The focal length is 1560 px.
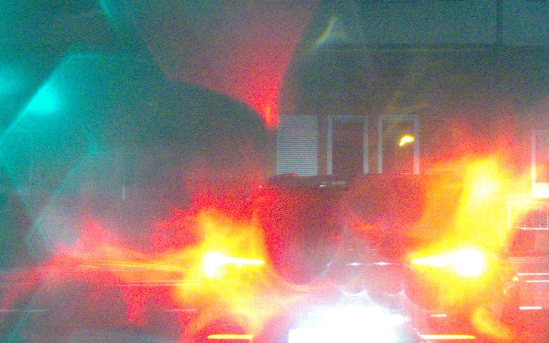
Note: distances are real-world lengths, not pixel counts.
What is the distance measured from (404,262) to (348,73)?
22427 mm

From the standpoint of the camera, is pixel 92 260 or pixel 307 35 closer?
pixel 92 260

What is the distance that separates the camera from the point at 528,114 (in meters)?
30.3

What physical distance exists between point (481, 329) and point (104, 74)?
2354cm

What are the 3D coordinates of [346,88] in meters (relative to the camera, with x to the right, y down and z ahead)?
(1.41, -1.61, 30.48)

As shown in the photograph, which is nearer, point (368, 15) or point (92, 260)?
point (92, 260)

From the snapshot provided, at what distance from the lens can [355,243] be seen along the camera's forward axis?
835 cm

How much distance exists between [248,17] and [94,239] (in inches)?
218

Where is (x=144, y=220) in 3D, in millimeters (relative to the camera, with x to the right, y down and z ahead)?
(-2345, 882, 28150)

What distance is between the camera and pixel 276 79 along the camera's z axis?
101 ft

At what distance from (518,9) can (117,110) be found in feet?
26.7

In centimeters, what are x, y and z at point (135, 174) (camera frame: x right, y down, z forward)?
(-276, 7, 3121)

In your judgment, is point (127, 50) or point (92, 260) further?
point (127, 50)

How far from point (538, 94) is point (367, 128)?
342 centimetres

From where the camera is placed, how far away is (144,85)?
29.5 metres

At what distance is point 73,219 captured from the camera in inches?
1116

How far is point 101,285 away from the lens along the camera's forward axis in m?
28.2

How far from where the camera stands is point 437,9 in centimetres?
3026

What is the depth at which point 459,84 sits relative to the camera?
3034 cm

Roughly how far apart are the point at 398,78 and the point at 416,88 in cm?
41

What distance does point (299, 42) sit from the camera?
30.5m
